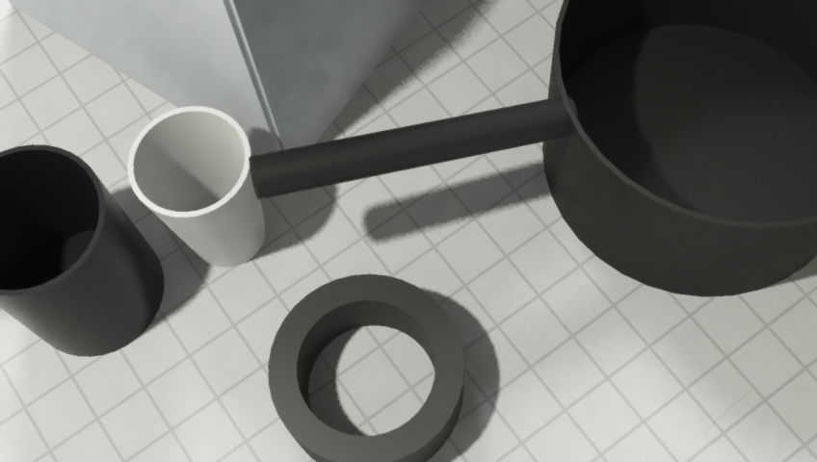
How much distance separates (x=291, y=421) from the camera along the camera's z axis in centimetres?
54.4

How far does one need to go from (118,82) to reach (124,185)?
7.8cm

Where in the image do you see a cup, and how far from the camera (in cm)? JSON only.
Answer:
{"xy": [197, 177], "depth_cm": 61.3}

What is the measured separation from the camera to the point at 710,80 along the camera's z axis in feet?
2.171

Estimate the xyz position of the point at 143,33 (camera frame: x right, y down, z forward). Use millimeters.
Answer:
(-154, -115, 591)

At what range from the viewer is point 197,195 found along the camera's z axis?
626 millimetres

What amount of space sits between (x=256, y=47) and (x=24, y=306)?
179 millimetres

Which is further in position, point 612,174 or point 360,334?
point 360,334

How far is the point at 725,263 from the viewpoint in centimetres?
55.3

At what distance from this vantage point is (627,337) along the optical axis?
0.603m

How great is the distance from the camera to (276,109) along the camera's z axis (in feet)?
1.914

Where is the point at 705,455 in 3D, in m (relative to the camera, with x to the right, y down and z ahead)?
(0.168, 0.127, 0.574)

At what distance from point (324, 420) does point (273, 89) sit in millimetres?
193

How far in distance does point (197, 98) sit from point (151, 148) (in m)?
0.079

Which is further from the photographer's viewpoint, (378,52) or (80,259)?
(378,52)

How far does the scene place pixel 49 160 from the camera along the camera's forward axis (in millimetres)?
550

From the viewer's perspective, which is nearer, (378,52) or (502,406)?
(502,406)

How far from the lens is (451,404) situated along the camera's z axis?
0.543 m
